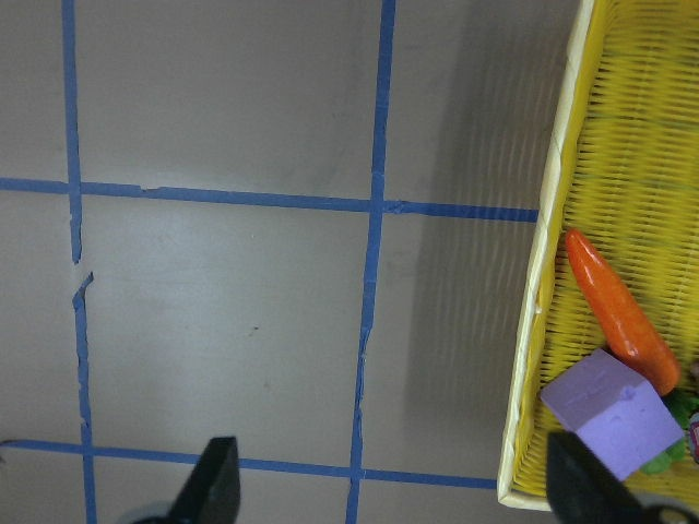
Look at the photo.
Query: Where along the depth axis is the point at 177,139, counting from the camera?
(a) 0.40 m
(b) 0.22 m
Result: (a)
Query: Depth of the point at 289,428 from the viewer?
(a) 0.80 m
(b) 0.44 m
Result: (b)
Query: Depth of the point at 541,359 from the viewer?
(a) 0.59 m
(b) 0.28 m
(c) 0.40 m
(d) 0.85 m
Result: (c)
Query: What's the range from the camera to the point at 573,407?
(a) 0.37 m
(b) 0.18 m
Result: (a)
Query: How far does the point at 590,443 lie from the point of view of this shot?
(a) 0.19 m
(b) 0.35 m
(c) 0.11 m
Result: (b)
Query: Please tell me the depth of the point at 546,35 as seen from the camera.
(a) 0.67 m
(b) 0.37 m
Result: (b)
